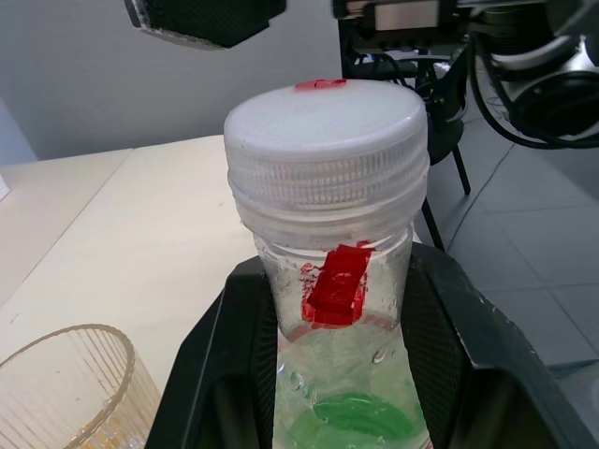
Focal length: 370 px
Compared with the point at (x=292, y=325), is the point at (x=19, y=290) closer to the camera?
no
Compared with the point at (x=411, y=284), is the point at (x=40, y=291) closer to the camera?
no
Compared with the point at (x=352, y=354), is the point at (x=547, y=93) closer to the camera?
no
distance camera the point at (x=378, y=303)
3.0 inches
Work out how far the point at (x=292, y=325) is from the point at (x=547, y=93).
10.7 inches
